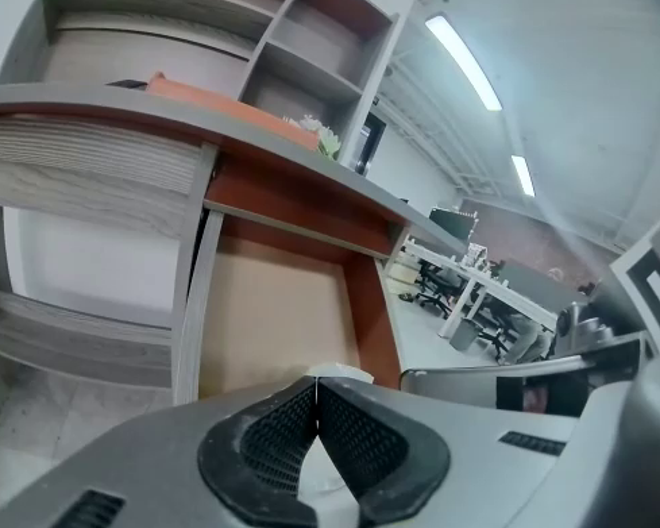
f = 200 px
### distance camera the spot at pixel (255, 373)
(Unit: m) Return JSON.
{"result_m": 0.153}

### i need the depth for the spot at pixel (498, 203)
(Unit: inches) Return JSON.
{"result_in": 159.1}

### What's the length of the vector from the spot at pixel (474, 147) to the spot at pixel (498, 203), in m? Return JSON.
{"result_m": 1.923}

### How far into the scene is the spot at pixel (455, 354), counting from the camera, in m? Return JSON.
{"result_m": 1.779}

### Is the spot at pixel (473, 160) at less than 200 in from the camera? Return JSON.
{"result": true}

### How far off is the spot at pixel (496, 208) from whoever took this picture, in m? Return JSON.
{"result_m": 4.159}

